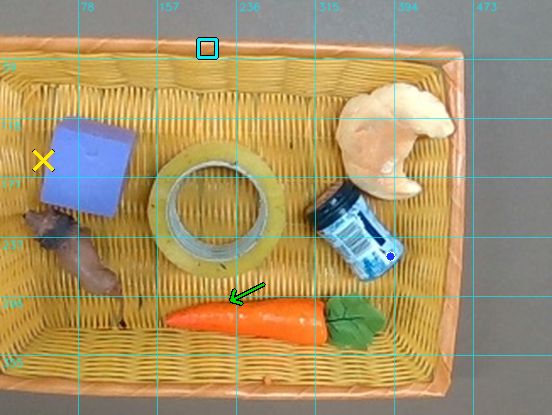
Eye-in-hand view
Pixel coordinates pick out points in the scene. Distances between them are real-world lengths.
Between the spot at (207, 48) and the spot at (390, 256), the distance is 224 mm.
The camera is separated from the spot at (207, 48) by 494 mm.
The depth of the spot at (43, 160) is 558 mm.
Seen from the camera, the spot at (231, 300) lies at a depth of 589 mm.
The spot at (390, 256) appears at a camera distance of 550 mm.
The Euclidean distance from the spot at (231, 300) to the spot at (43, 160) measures 206 mm.
